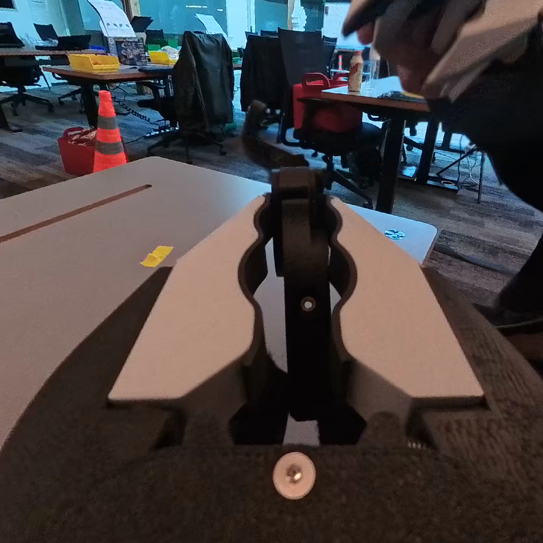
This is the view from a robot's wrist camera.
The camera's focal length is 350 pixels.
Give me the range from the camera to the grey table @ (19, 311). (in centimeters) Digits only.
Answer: 45.6
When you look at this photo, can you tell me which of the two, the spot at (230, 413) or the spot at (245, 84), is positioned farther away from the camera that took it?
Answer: spot at (245, 84)
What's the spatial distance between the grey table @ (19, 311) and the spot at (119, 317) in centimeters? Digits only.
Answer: 45.6
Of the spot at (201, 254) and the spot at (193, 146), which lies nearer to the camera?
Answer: spot at (201, 254)
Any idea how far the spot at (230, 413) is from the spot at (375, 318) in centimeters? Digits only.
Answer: 3.7
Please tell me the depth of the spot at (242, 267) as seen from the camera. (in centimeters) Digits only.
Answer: 9.6
